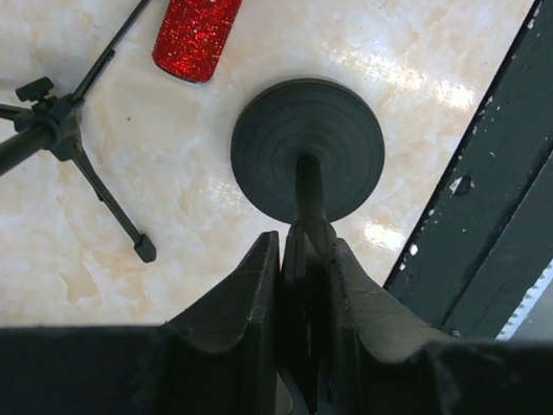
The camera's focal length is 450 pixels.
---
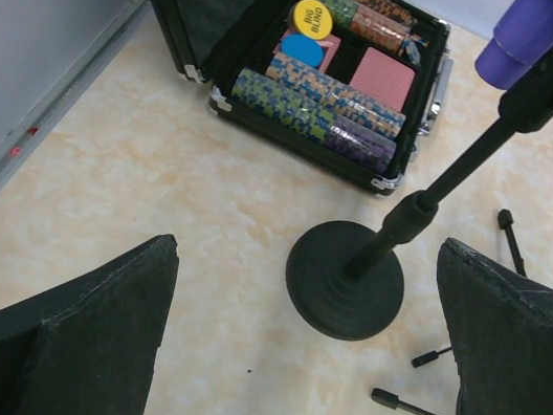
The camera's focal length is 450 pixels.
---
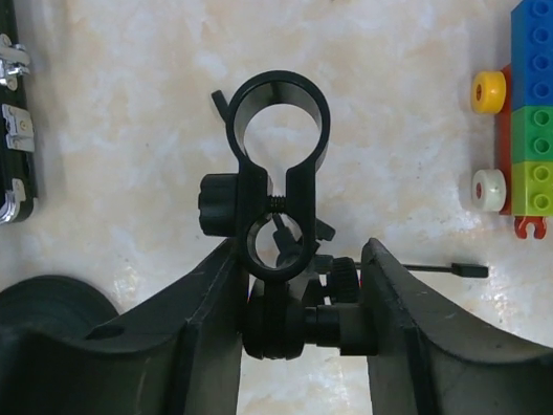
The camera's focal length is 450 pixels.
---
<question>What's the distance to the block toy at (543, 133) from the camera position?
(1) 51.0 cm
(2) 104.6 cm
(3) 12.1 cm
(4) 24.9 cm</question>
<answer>(4)</answer>
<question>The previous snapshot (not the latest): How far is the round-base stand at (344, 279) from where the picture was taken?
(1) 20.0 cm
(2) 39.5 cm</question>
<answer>(2)</answer>
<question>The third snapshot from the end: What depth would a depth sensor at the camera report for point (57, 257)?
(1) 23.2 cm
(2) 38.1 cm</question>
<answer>(2)</answer>
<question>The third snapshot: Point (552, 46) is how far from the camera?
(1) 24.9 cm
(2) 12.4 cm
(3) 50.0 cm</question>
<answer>(1)</answer>
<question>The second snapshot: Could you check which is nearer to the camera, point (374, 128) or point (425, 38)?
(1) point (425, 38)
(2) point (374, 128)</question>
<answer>(2)</answer>
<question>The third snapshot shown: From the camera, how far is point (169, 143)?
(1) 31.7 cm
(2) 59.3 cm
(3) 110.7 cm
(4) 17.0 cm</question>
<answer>(1)</answer>
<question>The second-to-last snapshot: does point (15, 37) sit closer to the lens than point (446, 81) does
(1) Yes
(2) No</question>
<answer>(1)</answer>
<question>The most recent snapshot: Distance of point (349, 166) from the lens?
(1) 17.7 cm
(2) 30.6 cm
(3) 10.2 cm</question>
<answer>(2)</answer>
